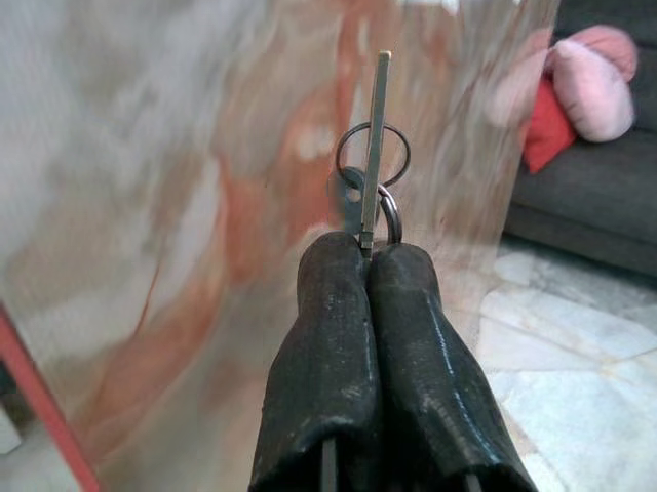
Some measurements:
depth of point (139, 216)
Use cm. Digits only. 9.8
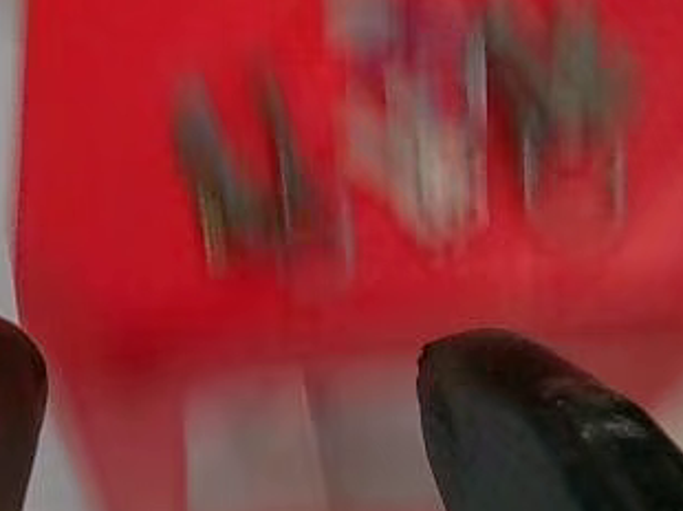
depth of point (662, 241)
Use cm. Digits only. 31.0
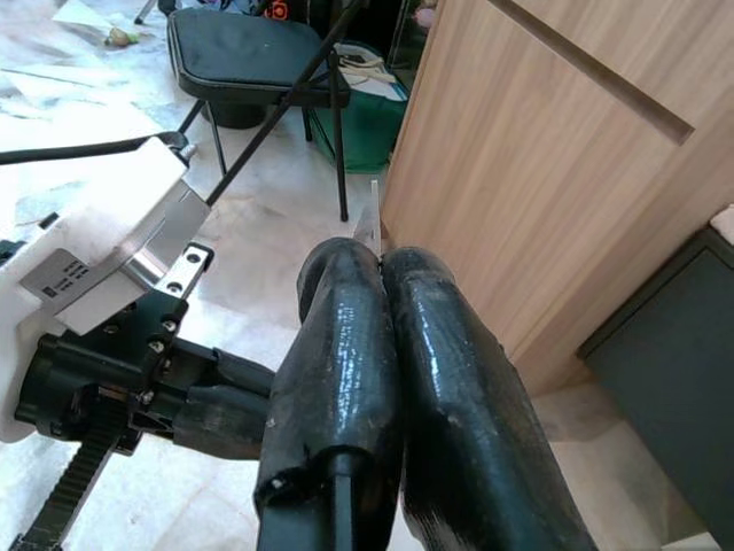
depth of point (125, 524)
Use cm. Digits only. 73.0
